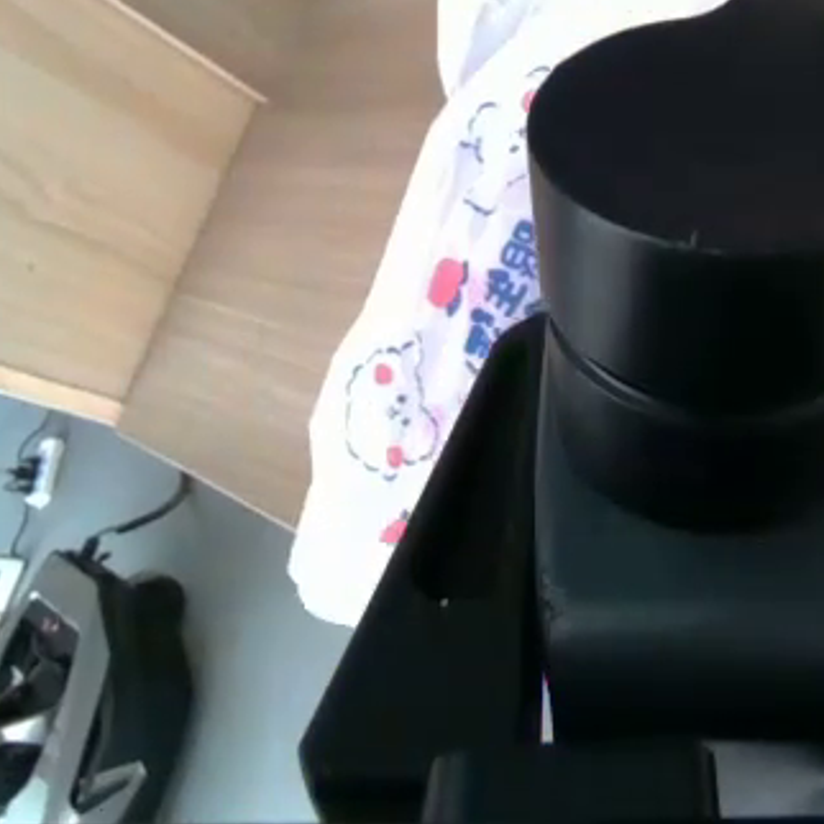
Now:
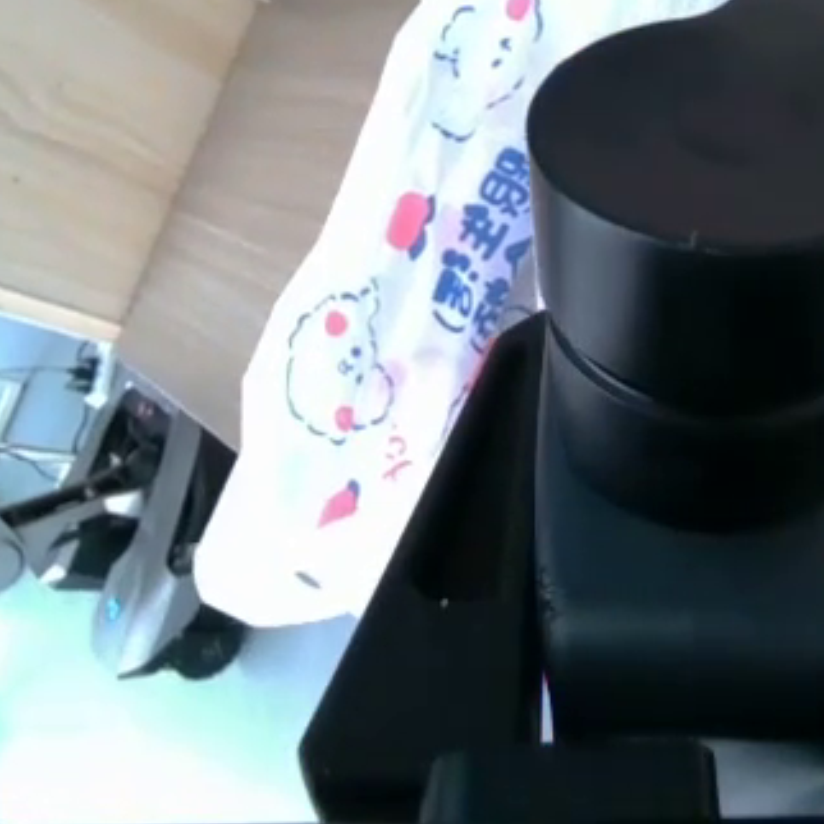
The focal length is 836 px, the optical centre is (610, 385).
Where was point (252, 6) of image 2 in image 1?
[250, 106]
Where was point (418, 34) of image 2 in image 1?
[447, 126]
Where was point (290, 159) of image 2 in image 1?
[300, 241]
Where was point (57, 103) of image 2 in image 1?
[71, 197]
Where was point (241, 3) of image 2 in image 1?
[241, 104]
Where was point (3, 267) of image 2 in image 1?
[14, 350]
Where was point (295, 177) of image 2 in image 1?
[306, 257]
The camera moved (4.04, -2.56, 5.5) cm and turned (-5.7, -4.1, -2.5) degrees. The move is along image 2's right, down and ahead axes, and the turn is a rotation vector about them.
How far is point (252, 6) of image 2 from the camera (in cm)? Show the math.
Same point in image 1: (250, 106)
Lens distortion: small
Without the rotation = (250, 106) rotated by (5.7, 4.1, 2.5) degrees = (321, 5)
Shift in x = 321 − 252 = 69 px
Pixels from centre = 321 − 610 = -289 px
Depth = (focal length × move right − pixels from centre × move ahead) / shift = (836 × 4.04 − (-289) × 5.5) / 69 = (3377.44 − (-1589.5)) / 69 = 4966.94 / 69 = 72.0 cm
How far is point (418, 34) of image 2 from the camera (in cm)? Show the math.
Same point in image 1: (447, 126)
Lens distortion: small
Without the rotation = (447, 126) rotated by (5.7, 4.1, 2.5) degrees = (517, 29)
Shift in x = 517 − 418 = 99 px
Pixels from centre = 517 − 610 = -93 px
Depth = (focal length × move right − pixels from centre × move ahead) / shift = (836 × 4.04 − (-93) × 5.5) / 99 = (3377.44 − (-511.5)) / 99 = 3888.94 / 99 = 39.3 cm
